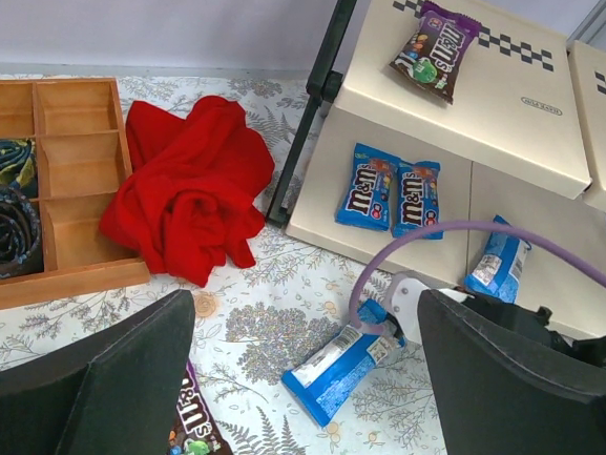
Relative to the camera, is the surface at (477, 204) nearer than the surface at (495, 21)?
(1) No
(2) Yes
(1)
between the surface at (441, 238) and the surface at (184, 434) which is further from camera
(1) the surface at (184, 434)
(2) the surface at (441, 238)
(2)
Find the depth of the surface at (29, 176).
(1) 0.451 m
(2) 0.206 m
(1)
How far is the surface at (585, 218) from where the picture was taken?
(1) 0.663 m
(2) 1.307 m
(1)
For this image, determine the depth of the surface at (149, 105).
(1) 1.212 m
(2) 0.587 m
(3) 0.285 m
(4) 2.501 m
(2)
